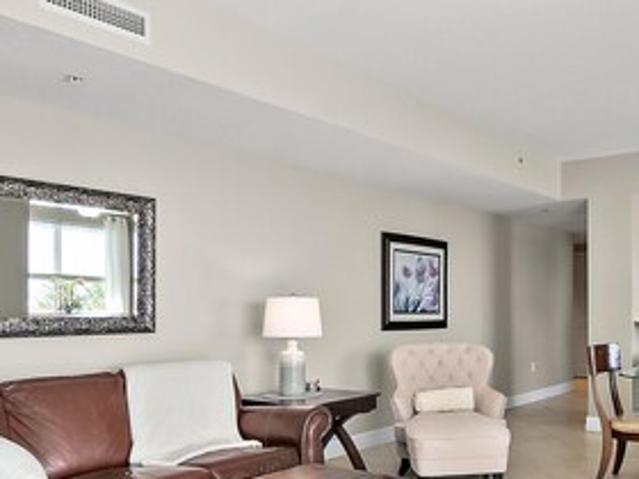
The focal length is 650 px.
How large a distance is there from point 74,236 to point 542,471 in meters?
3.24

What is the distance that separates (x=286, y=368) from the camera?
168 inches

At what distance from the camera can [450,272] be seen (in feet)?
20.8

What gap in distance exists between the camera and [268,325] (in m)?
4.25

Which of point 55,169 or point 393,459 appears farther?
point 393,459

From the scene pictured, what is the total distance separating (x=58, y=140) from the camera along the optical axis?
3929mm

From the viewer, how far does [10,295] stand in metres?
3.68

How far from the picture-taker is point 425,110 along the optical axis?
15.0 ft

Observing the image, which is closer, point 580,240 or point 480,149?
point 480,149

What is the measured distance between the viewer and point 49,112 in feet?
12.8

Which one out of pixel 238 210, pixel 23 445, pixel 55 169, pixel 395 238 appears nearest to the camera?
pixel 23 445

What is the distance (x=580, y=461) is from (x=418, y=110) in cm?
279

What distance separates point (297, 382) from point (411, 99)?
2.02 metres

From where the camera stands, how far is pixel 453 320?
20.8ft

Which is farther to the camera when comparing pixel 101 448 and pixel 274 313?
pixel 274 313

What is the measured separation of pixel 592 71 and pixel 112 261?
3.02m

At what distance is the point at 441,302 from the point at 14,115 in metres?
3.77

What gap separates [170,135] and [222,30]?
1.10 metres

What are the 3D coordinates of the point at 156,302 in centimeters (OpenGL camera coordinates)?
(-93, -40, -423)

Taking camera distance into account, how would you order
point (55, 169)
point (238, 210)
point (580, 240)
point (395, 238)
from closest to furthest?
point (55, 169) < point (238, 210) < point (395, 238) < point (580, 240)

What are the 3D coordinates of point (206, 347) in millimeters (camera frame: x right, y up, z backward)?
(-692, -724, -4455)

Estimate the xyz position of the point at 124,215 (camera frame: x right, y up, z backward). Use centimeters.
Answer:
(-106, 11, -413)

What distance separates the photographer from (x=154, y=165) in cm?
430
